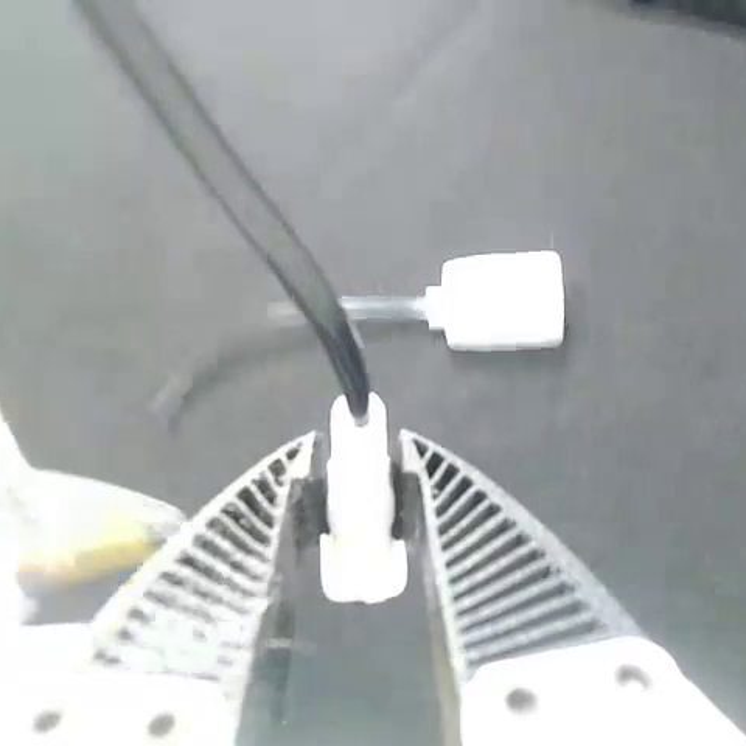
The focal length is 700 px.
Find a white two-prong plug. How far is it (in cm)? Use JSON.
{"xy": [359, 519], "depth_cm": 12.2}
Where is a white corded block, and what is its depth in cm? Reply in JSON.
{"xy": [499, 302], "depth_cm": 29.1}
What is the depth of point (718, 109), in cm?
36.3
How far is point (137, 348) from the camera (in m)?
0.334
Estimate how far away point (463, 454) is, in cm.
27.6
